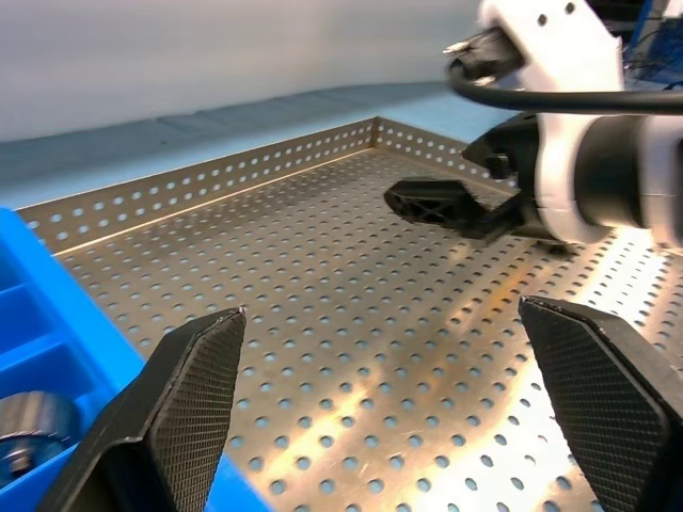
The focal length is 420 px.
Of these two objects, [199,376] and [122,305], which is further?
[122,305]

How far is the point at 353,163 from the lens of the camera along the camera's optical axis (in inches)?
20.04

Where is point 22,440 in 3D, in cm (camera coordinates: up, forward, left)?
(-7.8, 17.8, 13.7)

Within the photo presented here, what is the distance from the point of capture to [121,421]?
6.1 centimetres

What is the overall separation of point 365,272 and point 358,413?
128mm

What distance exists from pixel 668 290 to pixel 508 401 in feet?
0.651

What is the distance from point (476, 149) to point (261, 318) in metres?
0.175

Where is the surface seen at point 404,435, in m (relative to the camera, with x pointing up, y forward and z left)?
(-0.094, 0.223, -0.033)

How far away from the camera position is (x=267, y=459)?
20.7 cm

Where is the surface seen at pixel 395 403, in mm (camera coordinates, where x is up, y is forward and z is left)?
(-82, 239, -30)

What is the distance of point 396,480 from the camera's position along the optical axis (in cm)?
20.4

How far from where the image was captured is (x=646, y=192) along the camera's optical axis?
16.4 centimetres

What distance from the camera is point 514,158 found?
0.706ft

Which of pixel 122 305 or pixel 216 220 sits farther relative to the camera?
pixel 216 220

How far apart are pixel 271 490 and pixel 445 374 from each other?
0.393 feet

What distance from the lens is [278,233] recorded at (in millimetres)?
371

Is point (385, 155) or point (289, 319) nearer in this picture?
point (289, 319)

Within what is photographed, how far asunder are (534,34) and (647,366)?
0.497 feet

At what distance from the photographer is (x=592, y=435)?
0.248ft

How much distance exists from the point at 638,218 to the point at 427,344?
0.146m

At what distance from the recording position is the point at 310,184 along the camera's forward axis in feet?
1.493

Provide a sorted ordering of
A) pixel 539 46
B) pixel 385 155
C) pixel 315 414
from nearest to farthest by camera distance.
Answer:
pixel 539 46 → pixel 315 414 → pixel 385 155

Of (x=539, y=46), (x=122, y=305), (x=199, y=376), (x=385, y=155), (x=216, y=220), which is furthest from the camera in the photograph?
(x=385, y=155)
